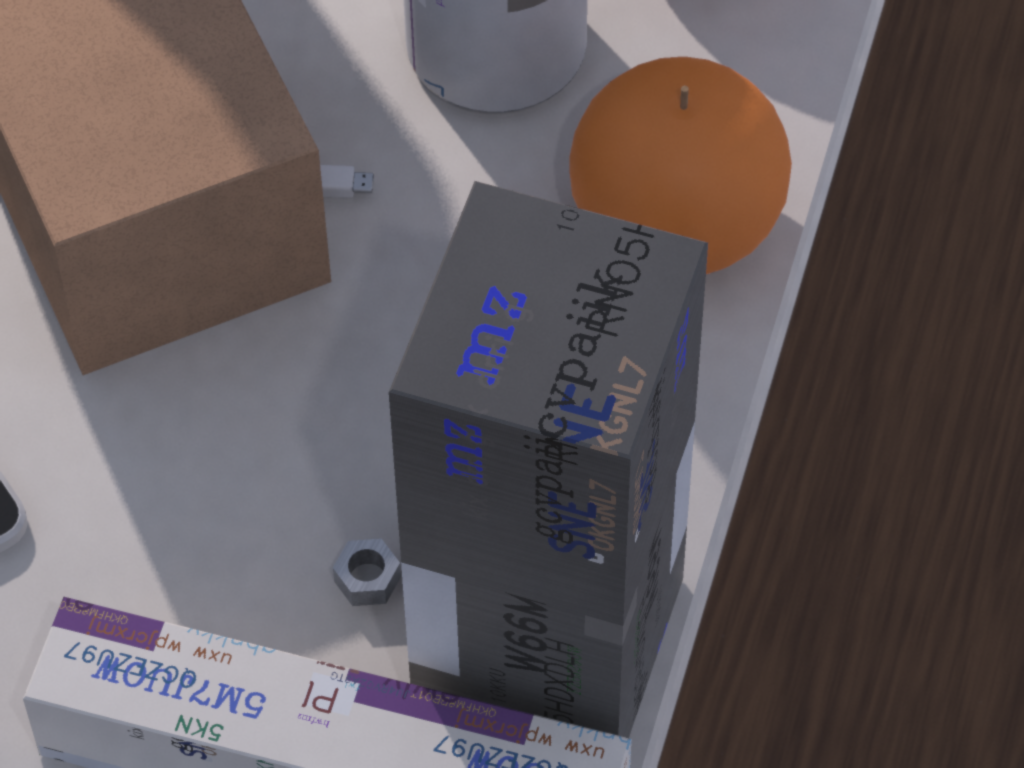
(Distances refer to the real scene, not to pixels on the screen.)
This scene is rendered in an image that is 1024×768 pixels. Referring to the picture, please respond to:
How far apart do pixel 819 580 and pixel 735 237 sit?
36.98 inches

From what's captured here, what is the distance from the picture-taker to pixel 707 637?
6.694 feet

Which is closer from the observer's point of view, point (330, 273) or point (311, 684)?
point (311, 684)

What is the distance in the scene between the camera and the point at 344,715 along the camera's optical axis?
1049 mm

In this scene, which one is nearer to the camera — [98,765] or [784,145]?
[98,765]

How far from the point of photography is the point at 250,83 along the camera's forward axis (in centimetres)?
112.9

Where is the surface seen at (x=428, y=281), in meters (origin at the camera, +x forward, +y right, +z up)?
(1.184, -0.029, 0.036)

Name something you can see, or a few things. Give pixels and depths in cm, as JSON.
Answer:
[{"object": "nut", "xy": [362, 556], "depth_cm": 112.1}]

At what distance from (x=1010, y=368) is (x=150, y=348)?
106.6 cm

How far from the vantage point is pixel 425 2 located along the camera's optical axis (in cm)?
117.9

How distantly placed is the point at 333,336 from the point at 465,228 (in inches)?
8.92

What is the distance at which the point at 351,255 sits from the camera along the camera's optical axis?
1.190 metres

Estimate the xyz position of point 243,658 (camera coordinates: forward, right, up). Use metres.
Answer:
(1.060, -0.084, -0.086)

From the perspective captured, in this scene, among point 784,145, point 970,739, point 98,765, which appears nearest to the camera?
point 98,765

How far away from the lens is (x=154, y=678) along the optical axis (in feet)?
3.466

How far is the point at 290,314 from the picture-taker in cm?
117.8

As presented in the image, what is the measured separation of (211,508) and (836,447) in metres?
1.019

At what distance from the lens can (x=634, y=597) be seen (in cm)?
100.5
